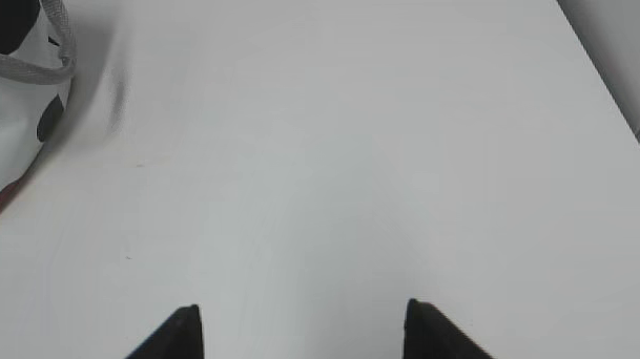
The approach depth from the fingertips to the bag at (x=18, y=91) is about 31.7 cm.
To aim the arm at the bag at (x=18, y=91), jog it 21.3 cm to the left and 0.6 cm up.
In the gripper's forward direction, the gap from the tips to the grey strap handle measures 29.6 cm.
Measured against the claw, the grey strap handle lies left.
